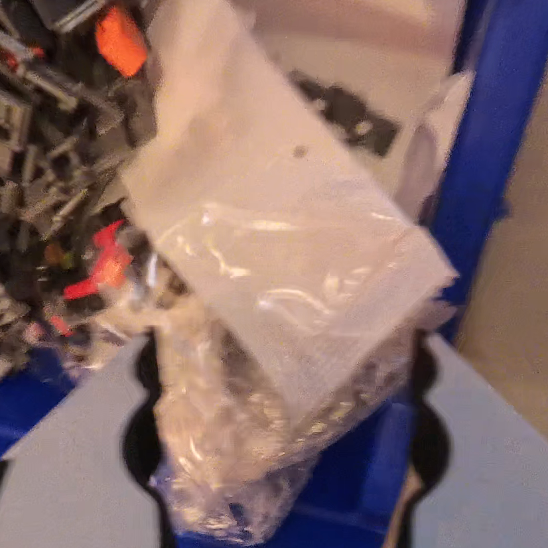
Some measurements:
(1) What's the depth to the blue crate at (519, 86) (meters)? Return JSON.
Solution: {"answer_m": 0.138}
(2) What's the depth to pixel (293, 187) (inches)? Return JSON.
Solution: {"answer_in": 5.6}
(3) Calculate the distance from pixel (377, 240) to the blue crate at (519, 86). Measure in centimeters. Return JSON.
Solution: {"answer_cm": 4.7}
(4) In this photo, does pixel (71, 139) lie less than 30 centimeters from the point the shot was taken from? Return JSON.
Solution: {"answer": true}
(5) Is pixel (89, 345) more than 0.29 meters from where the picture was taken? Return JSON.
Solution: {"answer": false}
